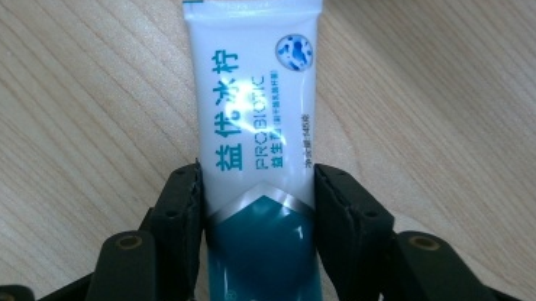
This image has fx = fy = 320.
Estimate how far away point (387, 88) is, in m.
0.11
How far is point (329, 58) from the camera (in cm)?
11.2
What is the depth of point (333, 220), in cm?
7.8
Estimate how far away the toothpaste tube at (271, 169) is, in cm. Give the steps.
Physical span ≈ 3.0 cm
Endpoints: (201, 170), (312, 169)
Span in pixels = sqrt((312 - 201)^2 + (170 - 169)^2) = 111 px
Depth = focal length * physical span / span in pixels = 320 * 3.0 / 111 = 8.6 cm
